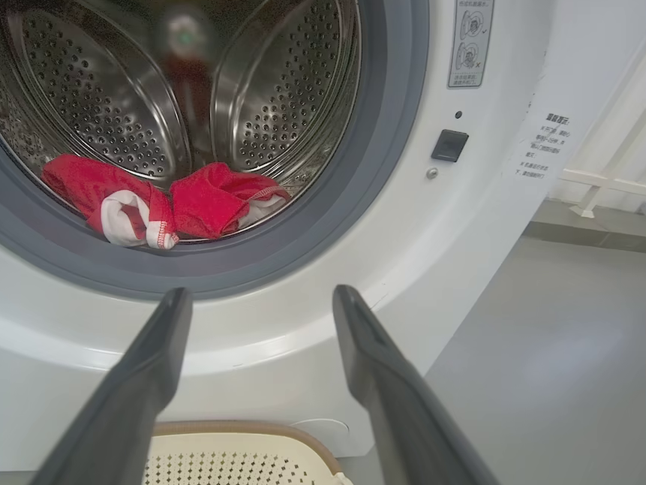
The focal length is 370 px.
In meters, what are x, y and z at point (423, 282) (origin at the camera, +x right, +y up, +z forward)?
(0.090, -0.037, 0.346)

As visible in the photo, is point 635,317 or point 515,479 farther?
point 635,317

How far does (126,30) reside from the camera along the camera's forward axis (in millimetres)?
475

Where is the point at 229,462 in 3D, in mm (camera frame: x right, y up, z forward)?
(-111, -269, 415)

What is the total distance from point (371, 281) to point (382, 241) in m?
0.042

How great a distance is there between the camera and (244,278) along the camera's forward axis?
314 mm

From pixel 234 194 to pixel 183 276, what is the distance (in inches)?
4.04

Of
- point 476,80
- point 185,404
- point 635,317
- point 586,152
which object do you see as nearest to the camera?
point 476,80

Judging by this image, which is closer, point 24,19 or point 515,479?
point 24,19

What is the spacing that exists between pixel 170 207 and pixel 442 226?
0.816 ft

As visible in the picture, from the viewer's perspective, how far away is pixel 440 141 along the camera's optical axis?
291mm

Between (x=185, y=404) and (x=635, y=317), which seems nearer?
(x=185, y=404)

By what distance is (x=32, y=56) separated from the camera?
45.8cm

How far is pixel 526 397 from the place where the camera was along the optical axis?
2.594ft

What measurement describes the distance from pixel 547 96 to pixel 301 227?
0.194 m

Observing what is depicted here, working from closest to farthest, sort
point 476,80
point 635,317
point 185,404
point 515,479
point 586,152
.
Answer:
point 476,80 < point 185,404 < point 515,479 < point 635,317 < point 586,152

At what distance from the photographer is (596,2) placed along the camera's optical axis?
24.6 centimetres

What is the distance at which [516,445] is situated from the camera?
67.8 cm

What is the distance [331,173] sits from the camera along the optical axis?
31.2 cm

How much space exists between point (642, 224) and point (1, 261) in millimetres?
2194

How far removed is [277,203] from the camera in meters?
0.368

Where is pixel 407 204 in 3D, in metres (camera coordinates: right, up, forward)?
(0.068, 0.030, 0.317)

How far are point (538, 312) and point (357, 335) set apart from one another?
1.165 m
